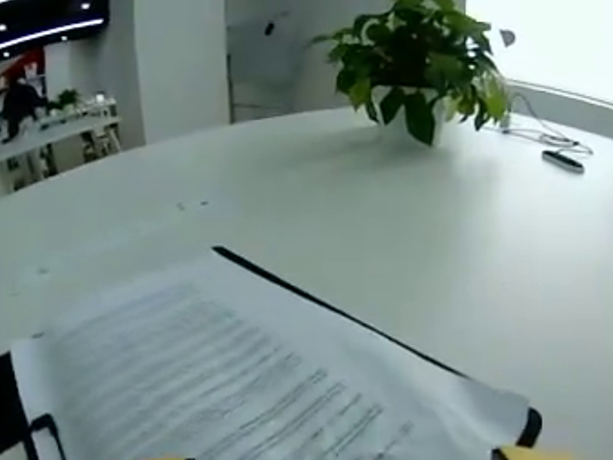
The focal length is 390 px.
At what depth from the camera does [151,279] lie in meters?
0.313

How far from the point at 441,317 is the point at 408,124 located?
1.590 ft

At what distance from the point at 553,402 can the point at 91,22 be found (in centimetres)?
731.6

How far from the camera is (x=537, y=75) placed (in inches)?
71.52

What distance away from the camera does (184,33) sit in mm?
2474

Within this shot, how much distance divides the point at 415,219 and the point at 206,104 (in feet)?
9.004

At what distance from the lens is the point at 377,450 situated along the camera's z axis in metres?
0.153

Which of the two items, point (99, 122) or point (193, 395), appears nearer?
point (193, 395)

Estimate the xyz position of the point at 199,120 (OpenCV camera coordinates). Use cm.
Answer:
(-83.5, -85.9, 281.9)

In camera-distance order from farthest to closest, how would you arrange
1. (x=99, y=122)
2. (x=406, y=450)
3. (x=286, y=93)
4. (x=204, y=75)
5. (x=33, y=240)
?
(x=286, y=93), (x=204, y=75), (x=99, y=122), (x=33, y=240), (x=406, y=450)

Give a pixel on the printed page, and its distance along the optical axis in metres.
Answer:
[250, 395], 0.191 metres

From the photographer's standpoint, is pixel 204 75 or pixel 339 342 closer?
pixel 339 342

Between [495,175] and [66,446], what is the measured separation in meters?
0.671

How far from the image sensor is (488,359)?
21.8 centimetres

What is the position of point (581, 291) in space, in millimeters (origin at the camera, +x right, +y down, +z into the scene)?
(246, 48, 277)

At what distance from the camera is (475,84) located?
684mm

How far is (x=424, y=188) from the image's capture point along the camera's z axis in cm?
52.4

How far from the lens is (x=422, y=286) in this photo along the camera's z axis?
30.0 centimetres
